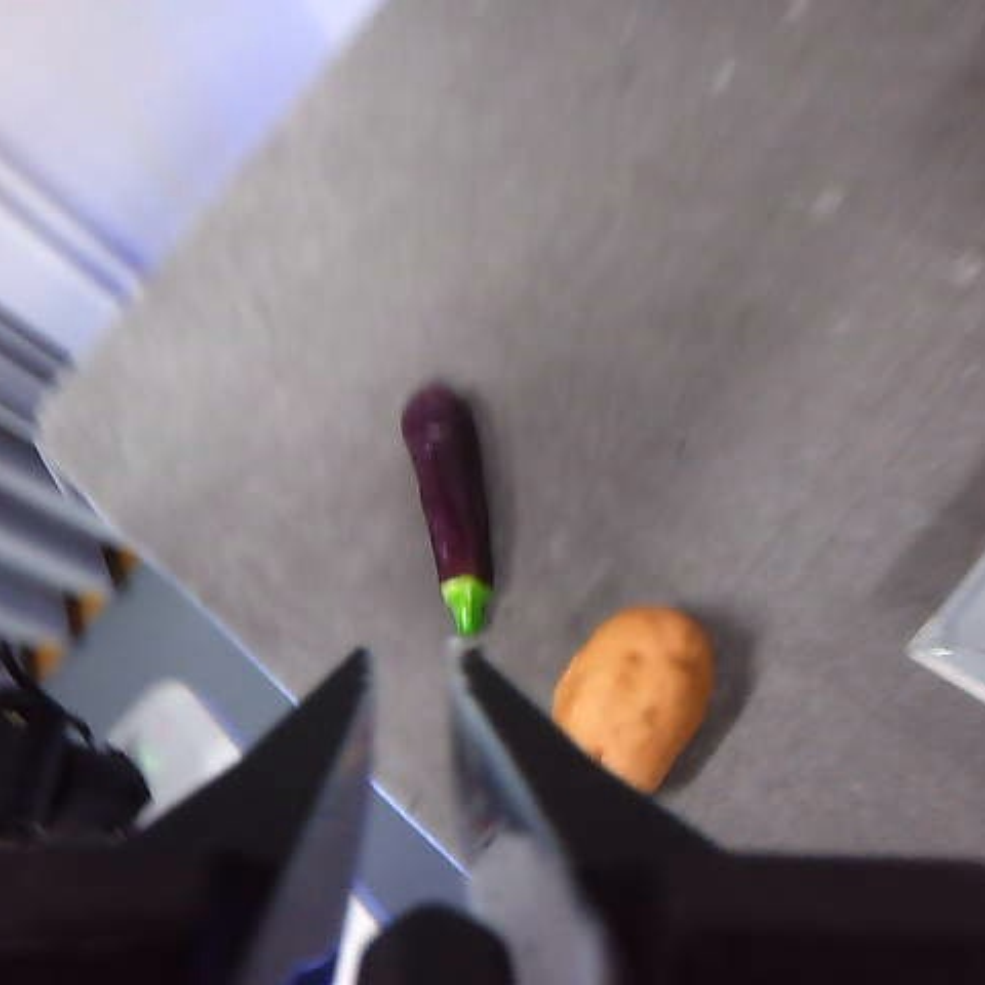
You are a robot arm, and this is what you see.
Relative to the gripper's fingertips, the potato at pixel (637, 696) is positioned 0.095 meters to the right, 0.161 meters down and 0.233 meters forward.
